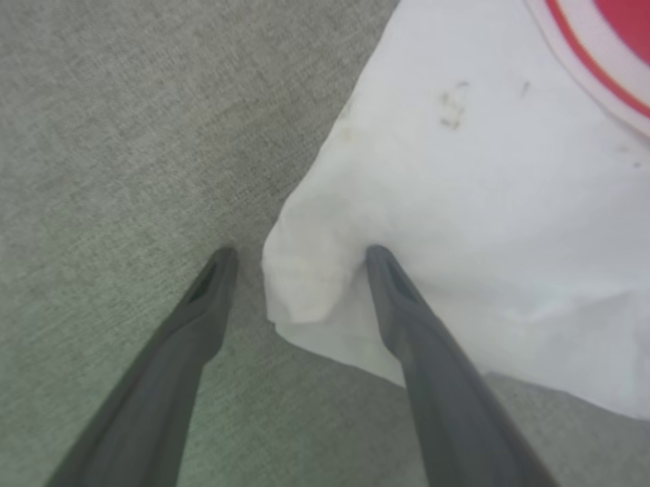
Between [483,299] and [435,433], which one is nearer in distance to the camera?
[435,433]

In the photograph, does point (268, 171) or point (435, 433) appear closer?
point (435, 433)

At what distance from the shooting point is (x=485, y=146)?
94 millimetres

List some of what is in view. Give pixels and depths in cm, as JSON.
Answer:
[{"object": "white sleeve", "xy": [493, 236], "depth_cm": 9.8}]

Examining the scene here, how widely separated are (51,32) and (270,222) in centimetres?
8.3

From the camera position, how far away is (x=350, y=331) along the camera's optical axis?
0.310 feet

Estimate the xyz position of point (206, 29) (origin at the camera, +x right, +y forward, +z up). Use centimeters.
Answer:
(-3.3, 8.8, 5.9)

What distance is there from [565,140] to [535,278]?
0.041 m

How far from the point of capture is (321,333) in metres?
0.093

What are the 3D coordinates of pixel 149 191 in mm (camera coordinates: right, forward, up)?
(-48, 90, 14)

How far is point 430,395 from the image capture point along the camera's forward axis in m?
0.065

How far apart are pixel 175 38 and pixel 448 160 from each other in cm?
8.3

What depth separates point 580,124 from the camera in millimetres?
94

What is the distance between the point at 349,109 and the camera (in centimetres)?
8.9

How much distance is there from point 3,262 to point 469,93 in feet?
0.458

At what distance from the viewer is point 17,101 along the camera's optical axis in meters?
0.087

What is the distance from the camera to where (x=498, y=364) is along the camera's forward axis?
0.346 ft
